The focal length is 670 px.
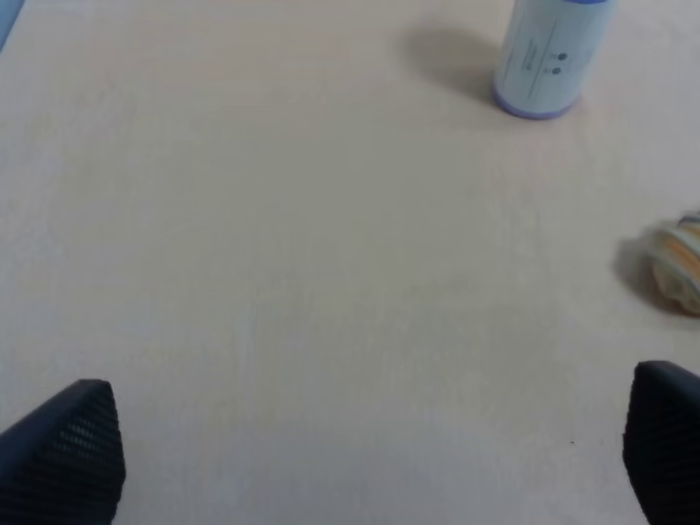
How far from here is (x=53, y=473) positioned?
0.097 metres

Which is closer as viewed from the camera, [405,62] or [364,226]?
[364,226]

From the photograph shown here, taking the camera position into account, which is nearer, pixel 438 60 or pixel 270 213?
pixel 270 213

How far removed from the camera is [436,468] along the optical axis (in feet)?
1.180

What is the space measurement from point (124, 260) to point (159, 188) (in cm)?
6.0

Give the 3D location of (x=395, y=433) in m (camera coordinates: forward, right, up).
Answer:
(0.369, 0.023, -0.094)

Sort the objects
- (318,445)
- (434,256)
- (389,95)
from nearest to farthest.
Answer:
(318,445)
(434,256)
(389,95)

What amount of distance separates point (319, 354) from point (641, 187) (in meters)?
0.259

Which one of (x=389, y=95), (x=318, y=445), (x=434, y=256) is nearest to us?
(x=318, y=445)

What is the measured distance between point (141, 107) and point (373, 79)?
175 millimetres

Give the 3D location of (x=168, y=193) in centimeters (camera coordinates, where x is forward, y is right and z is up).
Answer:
(45.1, -12.4, 4.8)

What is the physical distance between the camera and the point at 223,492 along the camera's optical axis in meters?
0.348

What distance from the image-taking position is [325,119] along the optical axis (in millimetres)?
495

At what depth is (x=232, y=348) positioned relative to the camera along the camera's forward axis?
39.2 centimetres

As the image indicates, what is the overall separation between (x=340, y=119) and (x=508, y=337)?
0.671ft

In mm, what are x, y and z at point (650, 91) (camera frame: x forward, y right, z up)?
(526, 232, 135)

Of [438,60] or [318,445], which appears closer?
[318,445]

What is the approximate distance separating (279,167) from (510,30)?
0.615 ft

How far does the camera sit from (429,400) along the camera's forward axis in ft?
1.247

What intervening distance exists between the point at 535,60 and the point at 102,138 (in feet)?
1.005

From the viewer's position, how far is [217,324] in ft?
1.312

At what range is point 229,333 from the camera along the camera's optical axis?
397mm

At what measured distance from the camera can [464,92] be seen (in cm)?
51.6
